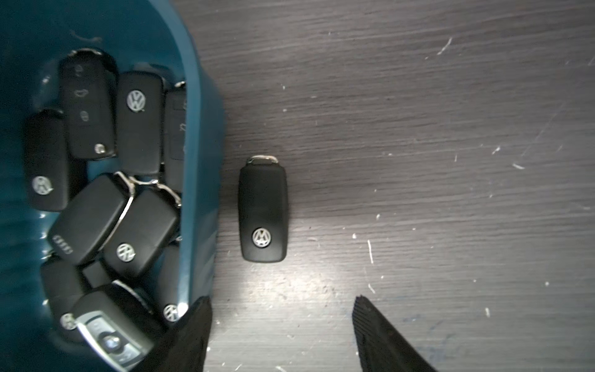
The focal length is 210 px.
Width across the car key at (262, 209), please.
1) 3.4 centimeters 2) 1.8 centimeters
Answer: 1
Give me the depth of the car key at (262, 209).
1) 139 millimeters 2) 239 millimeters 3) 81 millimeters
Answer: 1
